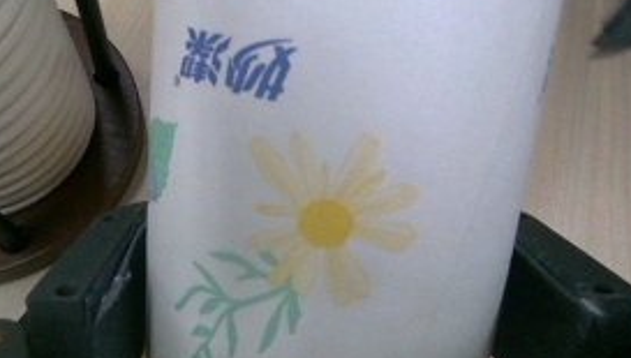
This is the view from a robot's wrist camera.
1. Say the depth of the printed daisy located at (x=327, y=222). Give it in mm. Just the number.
53
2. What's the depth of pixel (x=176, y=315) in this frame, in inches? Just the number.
2.4
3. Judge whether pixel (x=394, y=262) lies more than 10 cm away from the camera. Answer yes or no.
No
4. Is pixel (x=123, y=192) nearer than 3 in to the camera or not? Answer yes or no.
No
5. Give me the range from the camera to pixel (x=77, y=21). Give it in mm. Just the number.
181
